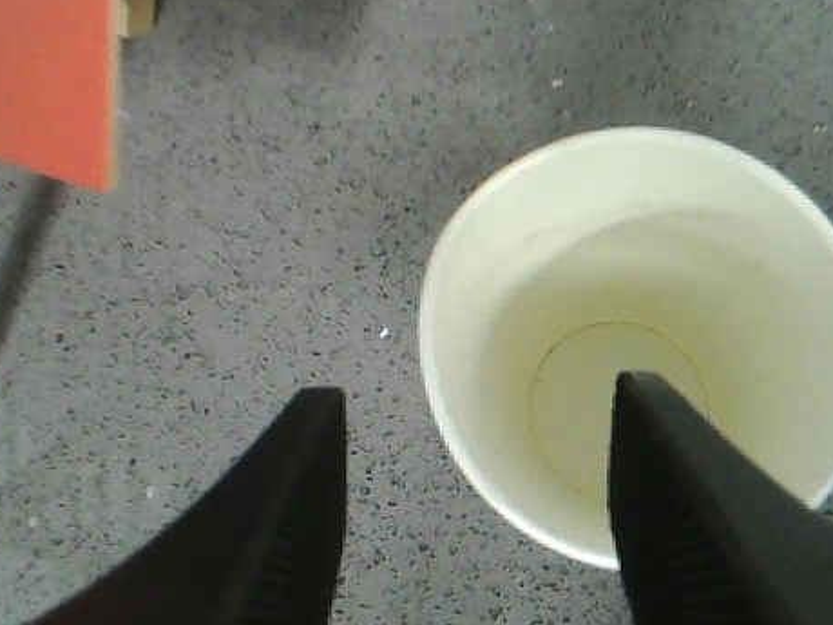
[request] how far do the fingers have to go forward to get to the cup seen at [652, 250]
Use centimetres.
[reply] Approx. 10.7 centimetres.
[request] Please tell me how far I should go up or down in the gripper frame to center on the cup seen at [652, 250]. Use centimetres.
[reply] Down: 2.1 centimetres.
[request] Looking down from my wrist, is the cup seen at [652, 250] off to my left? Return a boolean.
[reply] False
